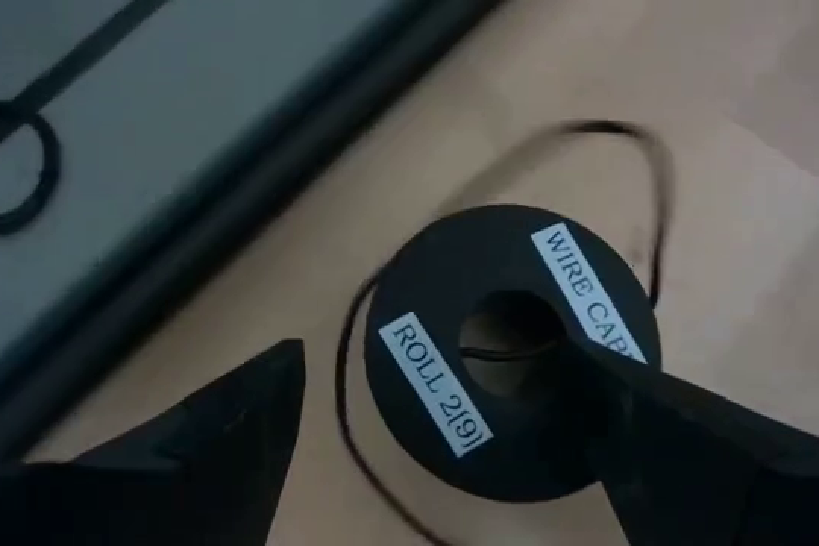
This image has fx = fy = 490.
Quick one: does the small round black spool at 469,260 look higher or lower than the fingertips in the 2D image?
Higher
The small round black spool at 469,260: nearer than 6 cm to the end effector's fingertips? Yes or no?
Yes
